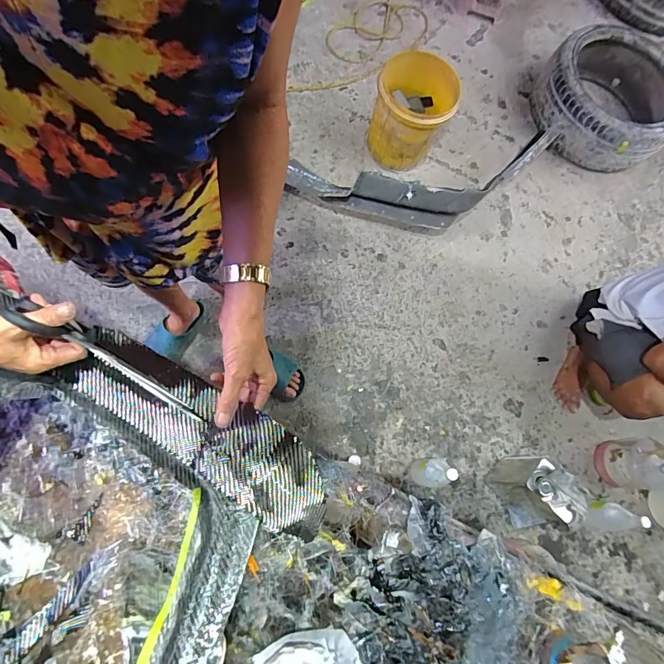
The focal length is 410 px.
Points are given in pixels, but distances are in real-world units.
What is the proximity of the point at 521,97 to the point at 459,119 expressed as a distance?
1.366 feet

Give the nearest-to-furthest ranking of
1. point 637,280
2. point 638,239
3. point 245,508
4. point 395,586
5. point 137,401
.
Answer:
point 245,508, point 137,401, point 395,586, point 637,280, point 638,239

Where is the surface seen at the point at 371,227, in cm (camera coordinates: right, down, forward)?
(15.4, -41.0, 160.8)

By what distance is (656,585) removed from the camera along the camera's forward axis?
136.3cm

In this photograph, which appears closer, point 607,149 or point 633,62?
point 607,149

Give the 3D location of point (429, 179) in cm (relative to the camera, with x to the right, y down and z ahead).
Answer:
(40.2, -62.7, 169.6)

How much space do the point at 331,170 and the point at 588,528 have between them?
5.137ft

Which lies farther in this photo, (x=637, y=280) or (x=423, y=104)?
(x=423, y=104)

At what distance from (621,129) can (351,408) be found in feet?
5.409

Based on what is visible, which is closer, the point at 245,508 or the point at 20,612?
the point at 245,508

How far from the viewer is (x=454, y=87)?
4.901ft

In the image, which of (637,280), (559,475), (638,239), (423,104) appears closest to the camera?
(559,475)

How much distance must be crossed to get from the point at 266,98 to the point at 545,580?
71.1 centimetres

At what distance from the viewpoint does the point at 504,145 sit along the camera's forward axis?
1.893m

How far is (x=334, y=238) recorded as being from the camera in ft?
5.133

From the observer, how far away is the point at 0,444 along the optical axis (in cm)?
54.2

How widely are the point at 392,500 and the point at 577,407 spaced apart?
122.3 cm

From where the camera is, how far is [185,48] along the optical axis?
0.267 meters

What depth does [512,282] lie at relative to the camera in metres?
1.652

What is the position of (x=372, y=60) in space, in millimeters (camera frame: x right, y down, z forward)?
(188, -1258, 1905)

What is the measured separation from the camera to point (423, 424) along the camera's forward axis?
4.583 ft

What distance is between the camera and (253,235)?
438 millimetres

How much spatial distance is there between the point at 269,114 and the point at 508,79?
217.1 cm
